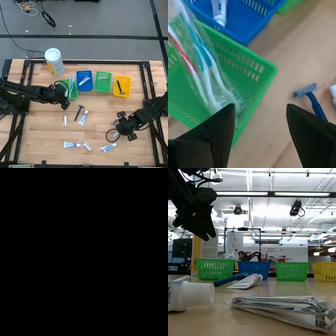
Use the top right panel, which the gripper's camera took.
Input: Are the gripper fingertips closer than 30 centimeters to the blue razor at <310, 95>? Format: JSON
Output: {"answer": true}
